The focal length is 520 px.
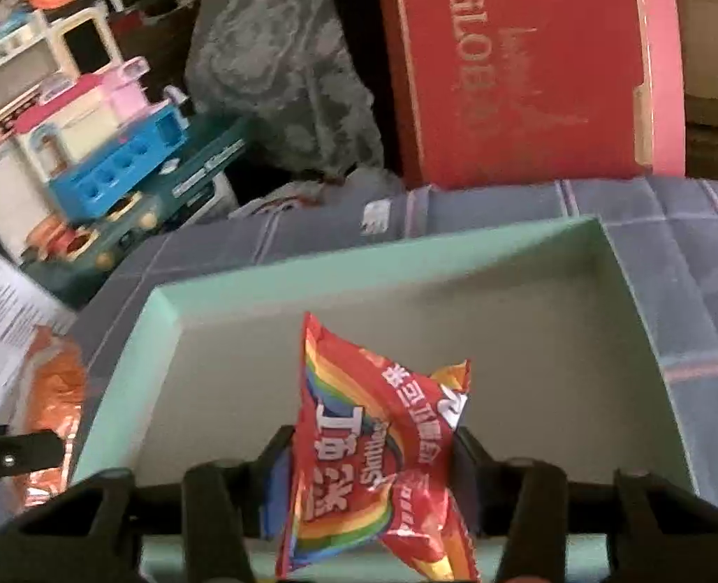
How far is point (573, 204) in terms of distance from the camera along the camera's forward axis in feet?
1.506

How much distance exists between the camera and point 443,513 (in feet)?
0.394

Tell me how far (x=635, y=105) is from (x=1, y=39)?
1007 millimetres

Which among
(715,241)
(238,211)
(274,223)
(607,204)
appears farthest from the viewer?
(238,211)

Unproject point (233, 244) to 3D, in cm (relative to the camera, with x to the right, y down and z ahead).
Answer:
(-14.0, -5.4, 56.6)

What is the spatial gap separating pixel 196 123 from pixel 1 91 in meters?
0.457

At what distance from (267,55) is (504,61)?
0.595 m

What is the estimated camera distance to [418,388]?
13.4 centimetres

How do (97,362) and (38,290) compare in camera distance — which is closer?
(97,362)

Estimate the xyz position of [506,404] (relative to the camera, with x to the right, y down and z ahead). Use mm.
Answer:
(96, 73, 323)

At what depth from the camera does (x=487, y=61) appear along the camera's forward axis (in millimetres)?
521

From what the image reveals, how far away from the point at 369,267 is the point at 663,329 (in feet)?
0.748

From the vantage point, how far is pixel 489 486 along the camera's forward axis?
9.2cm

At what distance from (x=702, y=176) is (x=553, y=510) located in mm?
633

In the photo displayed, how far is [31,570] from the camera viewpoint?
0.051m

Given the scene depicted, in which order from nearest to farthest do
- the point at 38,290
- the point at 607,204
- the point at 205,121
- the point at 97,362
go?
the point at 607,204
the point at 97,362
the point at 38,290
the point at 205,121

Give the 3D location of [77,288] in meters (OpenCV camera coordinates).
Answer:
(-0.451, -0.009, 0.743)

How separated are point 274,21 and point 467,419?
916 millimetres

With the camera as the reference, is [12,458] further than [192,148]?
No

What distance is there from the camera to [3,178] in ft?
2.601

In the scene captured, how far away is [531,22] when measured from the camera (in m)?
0.481

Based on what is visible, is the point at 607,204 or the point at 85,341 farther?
the point at 85,341

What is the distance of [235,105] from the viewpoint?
106.9 cm
